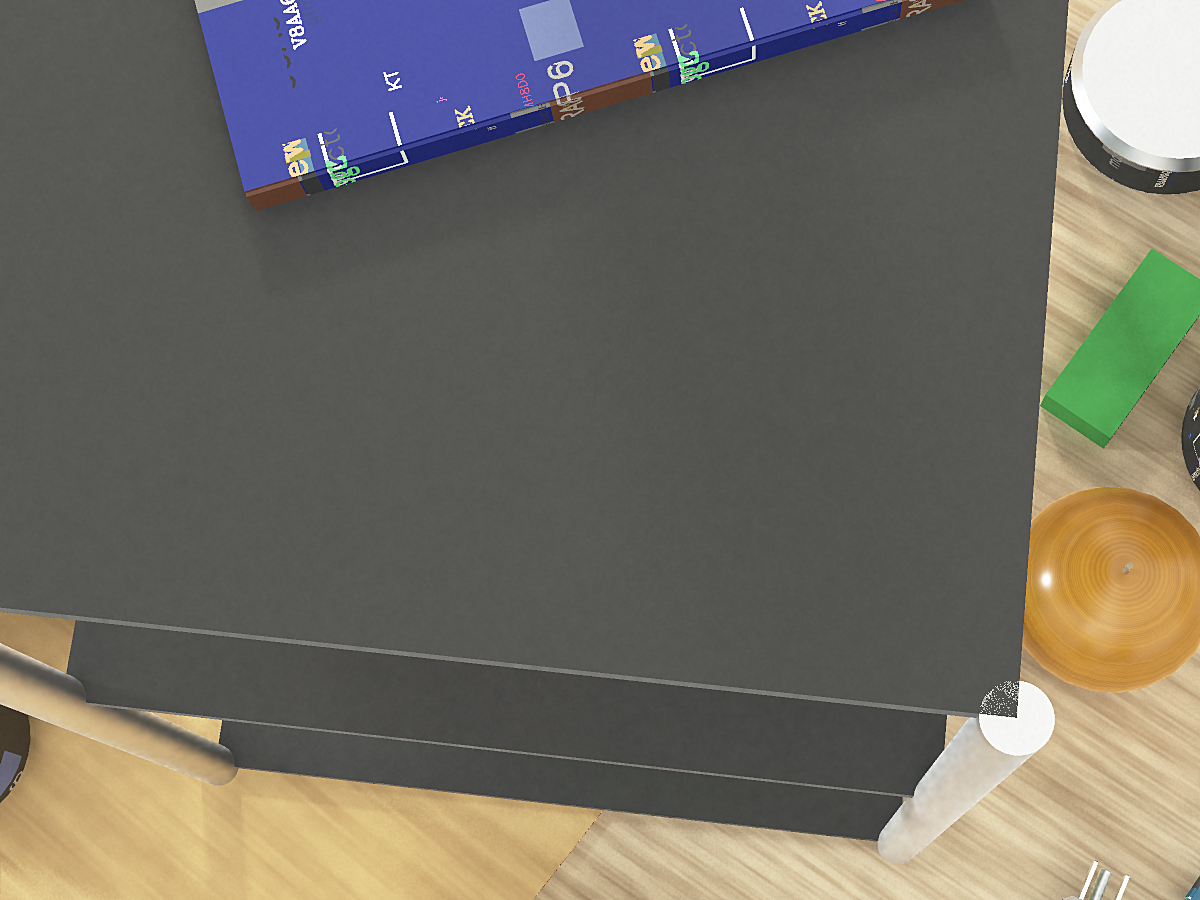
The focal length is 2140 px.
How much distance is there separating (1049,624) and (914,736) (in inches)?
6.68

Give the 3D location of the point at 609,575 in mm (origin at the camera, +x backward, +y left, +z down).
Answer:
(-468, -2, 28)

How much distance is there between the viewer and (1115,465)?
2.871ft

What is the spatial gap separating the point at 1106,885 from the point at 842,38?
0.44 m

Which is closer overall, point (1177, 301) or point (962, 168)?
point (962, 168)

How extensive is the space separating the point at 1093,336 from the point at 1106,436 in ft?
0.14

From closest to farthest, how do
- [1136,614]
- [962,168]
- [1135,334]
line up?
[962,168]
[1136,614]
[1135,334]

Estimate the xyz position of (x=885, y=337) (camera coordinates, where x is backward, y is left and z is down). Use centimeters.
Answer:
(-47.7, -6.4, -2.5)

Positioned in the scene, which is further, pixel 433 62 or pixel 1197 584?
pixel 1197 584

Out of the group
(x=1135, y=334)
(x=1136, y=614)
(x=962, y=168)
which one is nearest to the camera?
(x=962, y=168)

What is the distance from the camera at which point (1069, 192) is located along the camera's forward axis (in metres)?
0.91

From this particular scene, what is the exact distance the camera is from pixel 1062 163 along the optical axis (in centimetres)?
90.9

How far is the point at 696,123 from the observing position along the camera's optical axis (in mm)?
493

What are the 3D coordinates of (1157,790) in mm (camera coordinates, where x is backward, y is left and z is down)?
(-842, -220, 134)

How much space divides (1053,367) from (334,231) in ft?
1.53

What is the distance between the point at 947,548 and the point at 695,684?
0.204ft

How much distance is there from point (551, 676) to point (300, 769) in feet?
0.76

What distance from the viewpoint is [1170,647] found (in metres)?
0.80

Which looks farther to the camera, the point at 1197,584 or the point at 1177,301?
the point at 1177,301

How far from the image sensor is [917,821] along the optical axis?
660 mm

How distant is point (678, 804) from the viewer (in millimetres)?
844

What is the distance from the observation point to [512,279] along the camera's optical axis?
487 mm

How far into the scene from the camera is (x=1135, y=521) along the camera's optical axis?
2.623 feet
